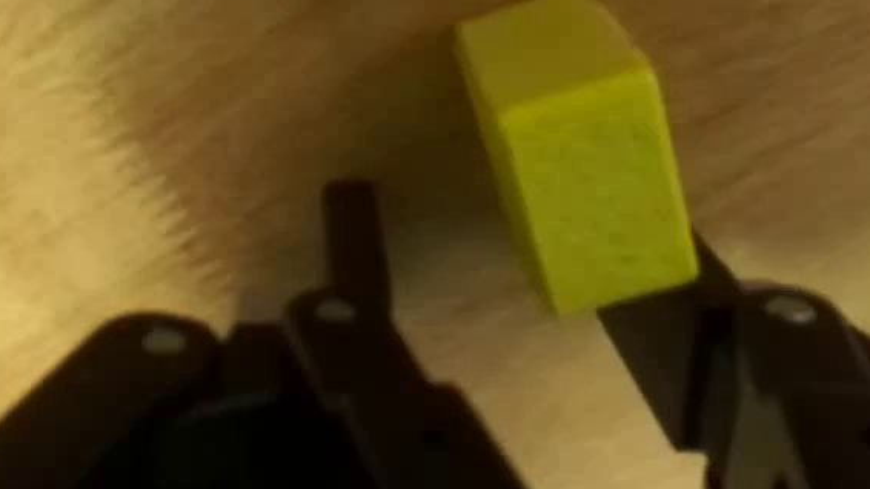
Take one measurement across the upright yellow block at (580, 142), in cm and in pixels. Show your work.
Physical size ≈ 4.1 cm
Opposite edges: (535, 0), (630, 300)
Size in pixels = √((630 - 535)² + (300 - 0)²) = 315 px
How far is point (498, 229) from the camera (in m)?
0.169
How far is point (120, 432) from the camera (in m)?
0.103
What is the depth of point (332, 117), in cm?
16.2
